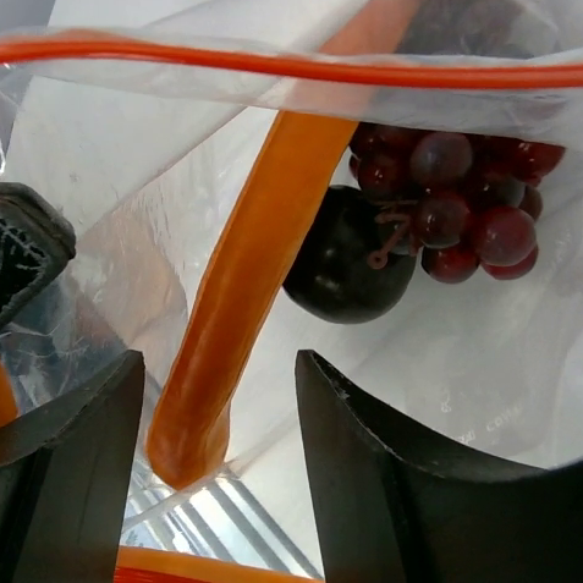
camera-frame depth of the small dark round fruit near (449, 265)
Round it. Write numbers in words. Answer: seventeen centimetres
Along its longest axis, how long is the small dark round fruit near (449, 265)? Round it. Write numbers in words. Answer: two centimetres
